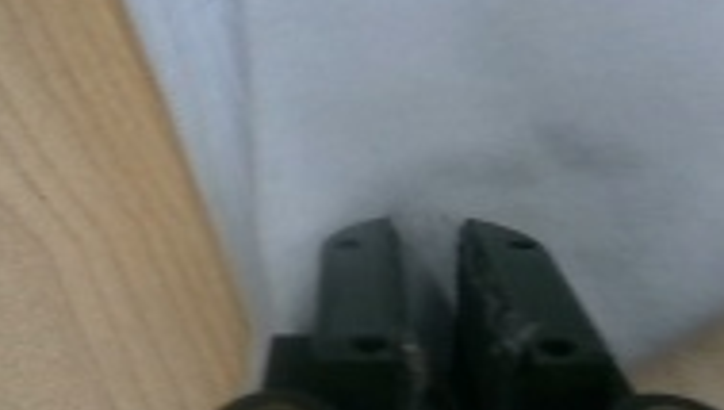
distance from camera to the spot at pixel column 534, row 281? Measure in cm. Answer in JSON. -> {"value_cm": 8.7}
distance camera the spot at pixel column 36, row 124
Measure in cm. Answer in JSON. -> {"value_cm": 12.0}
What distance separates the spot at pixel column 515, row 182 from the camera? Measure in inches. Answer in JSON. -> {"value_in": 4.1}
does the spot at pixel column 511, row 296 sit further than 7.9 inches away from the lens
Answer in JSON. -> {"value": false}
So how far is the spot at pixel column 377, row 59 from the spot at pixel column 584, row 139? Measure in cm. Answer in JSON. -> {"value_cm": 2.7}
